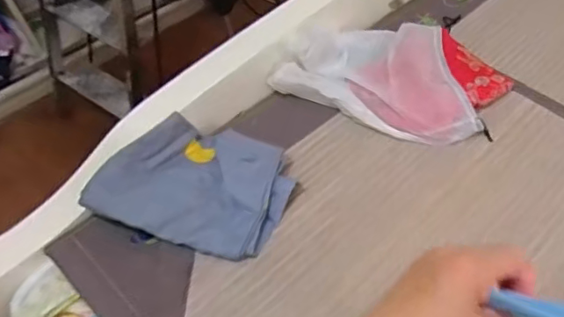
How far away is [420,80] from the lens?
0.942 meters

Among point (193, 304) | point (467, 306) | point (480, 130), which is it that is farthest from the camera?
point (480, 130)

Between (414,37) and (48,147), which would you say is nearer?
(414,37)

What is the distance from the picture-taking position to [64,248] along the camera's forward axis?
0.890m

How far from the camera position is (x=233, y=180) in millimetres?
880

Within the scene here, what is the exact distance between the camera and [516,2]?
1.115 meters

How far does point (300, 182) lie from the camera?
900mm

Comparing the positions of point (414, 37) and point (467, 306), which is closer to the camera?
point (467, 306)

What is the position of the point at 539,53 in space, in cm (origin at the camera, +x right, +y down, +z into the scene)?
(50.2, -20.5, 101.4)

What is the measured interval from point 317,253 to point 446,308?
0.487 metres

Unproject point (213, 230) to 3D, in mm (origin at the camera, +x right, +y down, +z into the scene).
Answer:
(-90, 102, 861)

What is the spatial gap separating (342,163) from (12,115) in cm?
132.3

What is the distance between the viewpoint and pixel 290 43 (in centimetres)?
99.0

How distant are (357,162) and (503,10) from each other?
503mm

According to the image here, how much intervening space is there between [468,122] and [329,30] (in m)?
0.316

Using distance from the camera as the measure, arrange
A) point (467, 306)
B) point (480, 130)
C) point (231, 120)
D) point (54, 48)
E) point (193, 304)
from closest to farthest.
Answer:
point (467, 306), point (193, 304), point (480, 130), point (231, 120), point (54, 48)

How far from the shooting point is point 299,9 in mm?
1002

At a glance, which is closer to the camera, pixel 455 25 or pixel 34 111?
pixel 455 25

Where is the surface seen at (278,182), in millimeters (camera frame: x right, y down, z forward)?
(0, 35, 894)

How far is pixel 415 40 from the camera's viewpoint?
3.325 feet

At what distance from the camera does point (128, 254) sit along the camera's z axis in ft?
2.839

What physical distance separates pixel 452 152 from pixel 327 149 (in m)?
0.208

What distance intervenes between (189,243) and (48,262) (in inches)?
7.61
